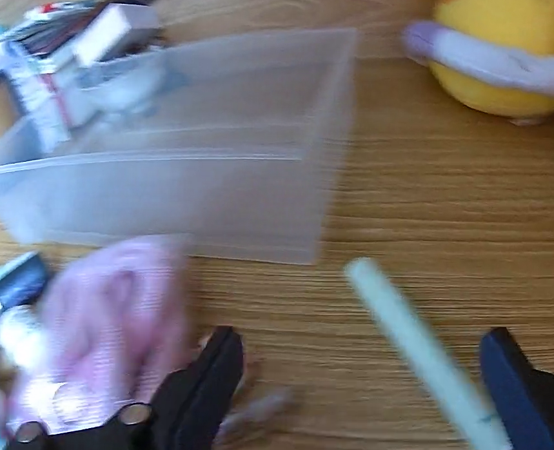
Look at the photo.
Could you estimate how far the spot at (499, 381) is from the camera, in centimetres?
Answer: 8.2 centimetres, roughly.
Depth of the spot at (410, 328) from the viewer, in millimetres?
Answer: Somewhere near 150 millimetres.
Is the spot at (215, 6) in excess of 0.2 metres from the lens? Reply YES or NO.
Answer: YES
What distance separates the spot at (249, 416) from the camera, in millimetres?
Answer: I'd say 152 millimetres.
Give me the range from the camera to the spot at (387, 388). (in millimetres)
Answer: 147 millimetres from the camera.
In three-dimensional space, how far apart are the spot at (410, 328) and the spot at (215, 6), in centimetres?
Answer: My estimate is 38.0 centimetres.
